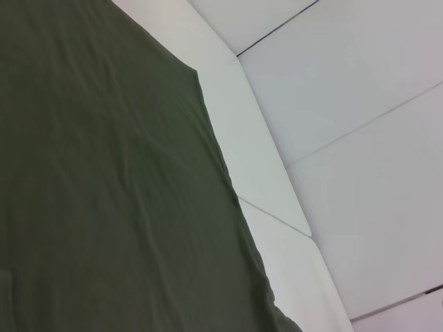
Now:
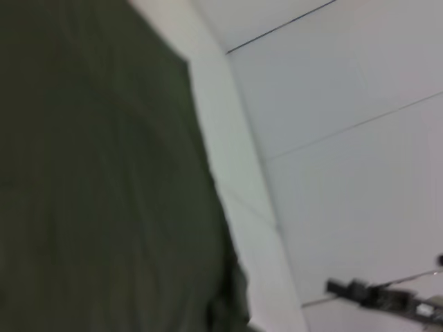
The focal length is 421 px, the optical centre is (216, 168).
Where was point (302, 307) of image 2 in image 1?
[352, 321]
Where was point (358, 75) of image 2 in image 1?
[381, 60]
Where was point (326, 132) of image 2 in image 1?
[353, 126]
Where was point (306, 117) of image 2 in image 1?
[329, 113]
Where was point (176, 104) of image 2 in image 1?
[185, 119]
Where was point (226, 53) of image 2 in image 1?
[236, 56]
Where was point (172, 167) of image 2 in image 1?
[188, 191]
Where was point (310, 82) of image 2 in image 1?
[329, 75]
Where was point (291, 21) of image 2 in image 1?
[300, 13]
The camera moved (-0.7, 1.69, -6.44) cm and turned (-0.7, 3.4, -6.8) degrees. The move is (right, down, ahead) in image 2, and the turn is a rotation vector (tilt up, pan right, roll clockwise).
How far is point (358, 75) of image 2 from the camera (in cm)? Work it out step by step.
Match in image 1: (381, 60)
Lens distortion: small
With the camera's turn undone = (381, 60) rotated by (0.7, -3.4, 6.8) degrees = (365, 75)
Parallax in x = 365 - 358 = 7 px, too small to triangulate
Estimated depth ~ 110.5 cm
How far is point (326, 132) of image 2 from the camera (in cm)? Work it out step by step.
Match in image 1: (353, 126)
Lens distortion: small
With the camera's turn undone = (353, 126) rotated by (0.7, -3.4, 6.8) degrees = (330, 136)
Parallax in x = 330 - 326 = 4 px, too small to triangulate
Estimated depth ~ 109.1 cm
